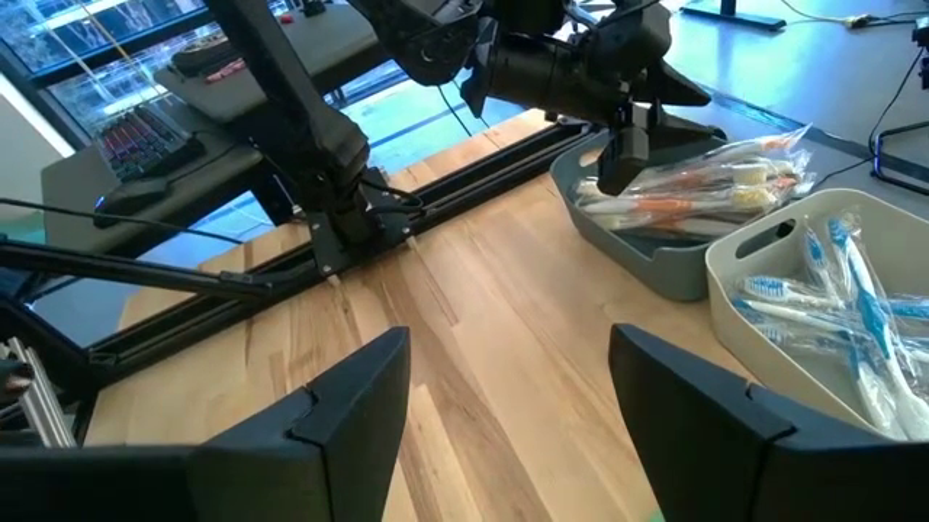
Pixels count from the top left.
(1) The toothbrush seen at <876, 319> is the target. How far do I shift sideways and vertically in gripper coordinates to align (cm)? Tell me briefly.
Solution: Shift 24.4 cm right and 8.3 cm down.
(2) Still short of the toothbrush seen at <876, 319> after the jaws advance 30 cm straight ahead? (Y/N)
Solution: N
